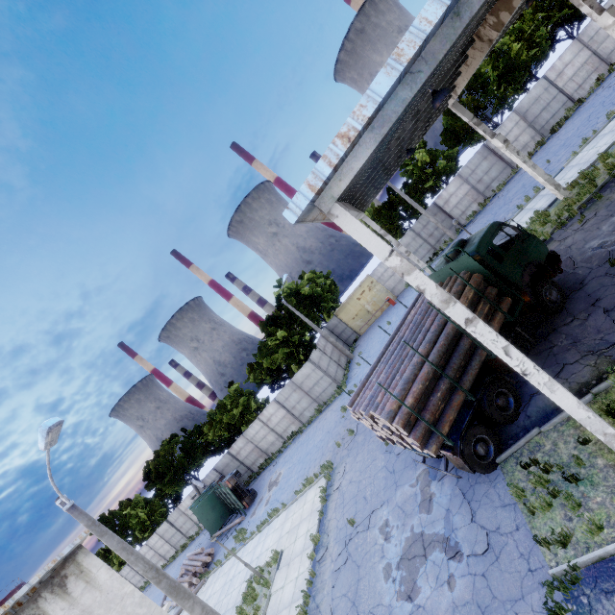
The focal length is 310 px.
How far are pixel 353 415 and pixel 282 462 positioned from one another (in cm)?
1849

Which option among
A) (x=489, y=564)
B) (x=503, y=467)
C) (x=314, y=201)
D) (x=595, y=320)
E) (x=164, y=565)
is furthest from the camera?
(x=164, y=565)

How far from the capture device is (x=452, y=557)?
7.79 meters

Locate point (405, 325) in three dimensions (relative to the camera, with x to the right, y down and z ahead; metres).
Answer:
(3.64, 0.66, 11.47)

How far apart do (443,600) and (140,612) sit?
1202cm

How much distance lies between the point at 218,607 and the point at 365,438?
42.3ft

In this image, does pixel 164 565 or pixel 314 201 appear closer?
pixel 314 201

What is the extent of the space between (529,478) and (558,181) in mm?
18205

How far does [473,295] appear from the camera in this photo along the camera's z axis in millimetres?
9477

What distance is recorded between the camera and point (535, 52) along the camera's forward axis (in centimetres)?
2675

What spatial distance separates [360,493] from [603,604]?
9103 millimetres

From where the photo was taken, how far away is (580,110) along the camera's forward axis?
23391 mm

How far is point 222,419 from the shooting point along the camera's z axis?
33188 mm

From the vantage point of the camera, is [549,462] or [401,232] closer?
[549,462]

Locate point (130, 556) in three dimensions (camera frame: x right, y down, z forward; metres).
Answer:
(-5.08, 7.15, 8.81)

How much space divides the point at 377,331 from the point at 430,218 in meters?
11.6

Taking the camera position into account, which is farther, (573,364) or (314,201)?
(573,364)

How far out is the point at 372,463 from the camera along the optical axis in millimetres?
14109

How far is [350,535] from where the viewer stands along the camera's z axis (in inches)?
466

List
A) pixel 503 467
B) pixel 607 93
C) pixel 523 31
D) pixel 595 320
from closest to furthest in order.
pixel 503 467 < pixel 595 320 < pixel 607 93 < pixel 523 31

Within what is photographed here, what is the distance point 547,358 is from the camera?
380 inches

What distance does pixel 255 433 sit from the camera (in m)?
30.1

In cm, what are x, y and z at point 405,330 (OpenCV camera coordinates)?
(350, 81, 1102)
